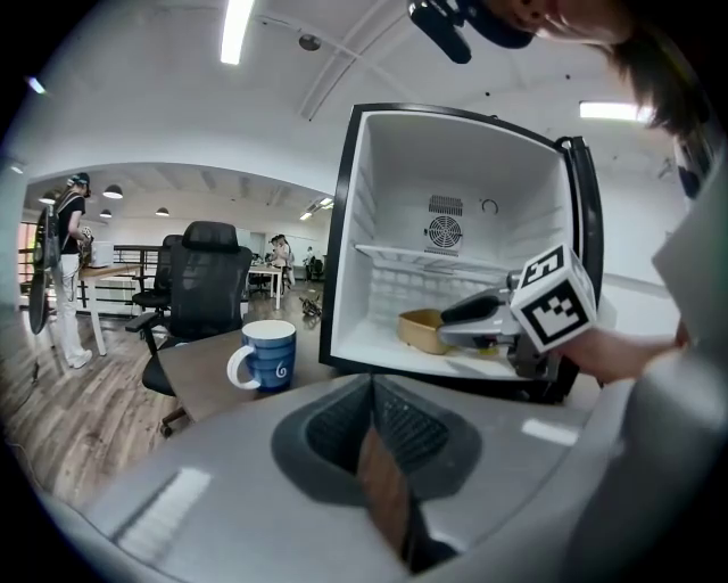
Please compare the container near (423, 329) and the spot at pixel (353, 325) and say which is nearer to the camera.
The container near (423, 329) is nearer the lens.
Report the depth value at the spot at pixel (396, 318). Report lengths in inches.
17.6in from the camera.
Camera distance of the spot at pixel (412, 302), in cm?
About 43.8cm from the camera.
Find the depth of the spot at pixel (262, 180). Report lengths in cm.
217.4cm or so.
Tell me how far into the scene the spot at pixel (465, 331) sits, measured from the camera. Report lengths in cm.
Somewhere near 20.2cm.
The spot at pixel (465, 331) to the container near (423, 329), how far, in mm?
Straight line: 87mm.
